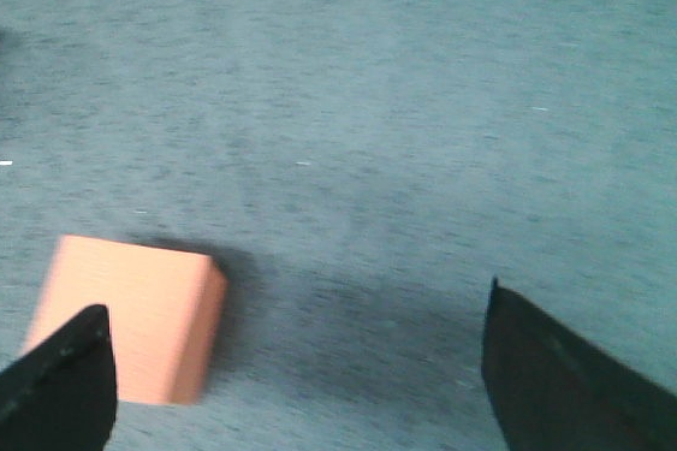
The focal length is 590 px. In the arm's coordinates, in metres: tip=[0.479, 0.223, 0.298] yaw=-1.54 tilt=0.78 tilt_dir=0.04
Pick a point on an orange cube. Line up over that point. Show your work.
Orange cube: at (162, 295)
Going straight down, the gripper lands at: (309, 400)
Offset right in the image: about -0.056 m
Offset up in the image: about 0.036 m
Image right, in the arm's axes = (cos(yaw), sin(yaw)) = (cos(-1.54), sin(-1.54)) = (0.031, -1.000)
Image up, in the arm's axes = (-sin(yaw), cos(yaw)) = (1.000, 0.031)
Move = offset right * image right + offset up * image up = -0.056 * (0.031, -1.000) + 0.036 * (1.000, 0.031) = (0.034, 0.057) m
Target = tip + move = (0.479, 0.223) + (0.034, 0.057) = (0.513, 0.280) m
Distance to move = sqrt(0.034^2 + 0.057^2) = 0.066 m
Lined up already (within 0.02 m)? 0.066 >= 0.02, so no
